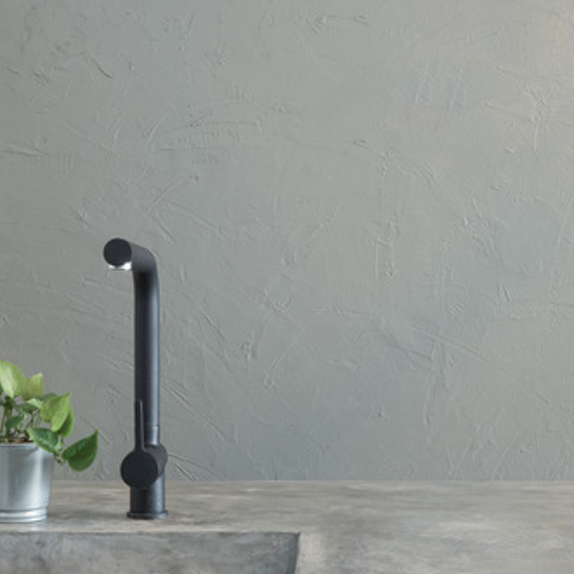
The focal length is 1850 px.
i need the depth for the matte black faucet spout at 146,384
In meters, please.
2.31
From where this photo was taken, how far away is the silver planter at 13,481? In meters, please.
2.23
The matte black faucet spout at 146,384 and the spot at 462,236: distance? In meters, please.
0.57
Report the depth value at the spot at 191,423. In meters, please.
2.66
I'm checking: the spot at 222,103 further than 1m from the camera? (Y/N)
Y
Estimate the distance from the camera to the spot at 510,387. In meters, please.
2.70
